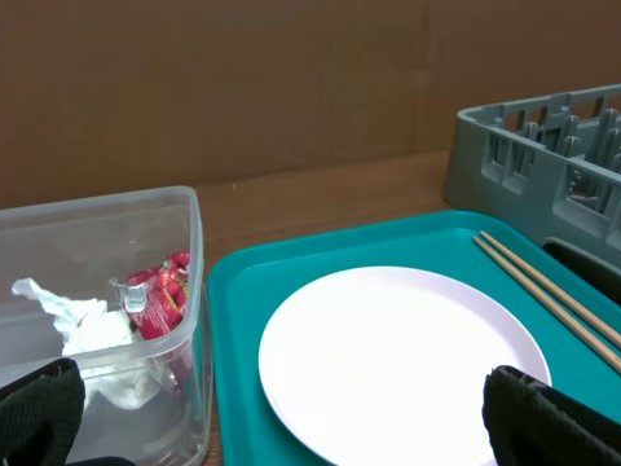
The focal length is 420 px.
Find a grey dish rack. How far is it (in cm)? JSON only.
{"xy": [573, 163], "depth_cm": 33.9}
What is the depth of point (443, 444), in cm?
23.8
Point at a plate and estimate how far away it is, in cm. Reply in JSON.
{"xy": [386, 337], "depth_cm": 31.3}
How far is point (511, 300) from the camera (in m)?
0.345
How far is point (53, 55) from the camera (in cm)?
50.1
